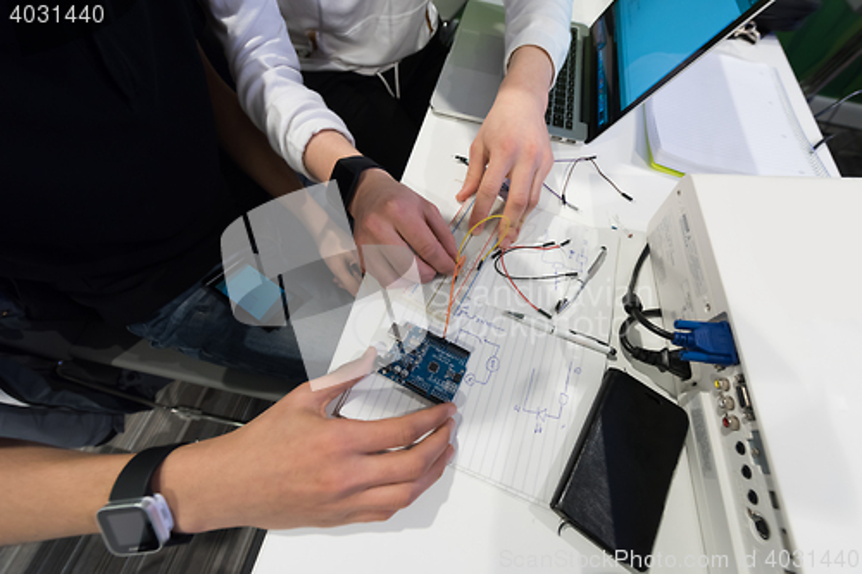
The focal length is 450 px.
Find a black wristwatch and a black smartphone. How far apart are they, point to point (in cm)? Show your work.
Black wristwatch: at (138, 509), depth ≈ 32.7 cm
Black smartphone: at (623, 469), depth ≈ 36.0 cm
Gap across the image ≈ 36.6 cm
Depth gap = 36.0 - 32.7 = 3.3 cm
Total distance = sqrt(gap across the image^2 + depth gap^2) = sqrt(36.6^2 + 3.3^2) = 36.7 cm
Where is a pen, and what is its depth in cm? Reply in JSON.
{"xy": [564, 335], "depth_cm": 43.0}
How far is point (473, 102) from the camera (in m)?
0.58
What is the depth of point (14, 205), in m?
0.36
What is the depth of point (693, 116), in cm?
59.9
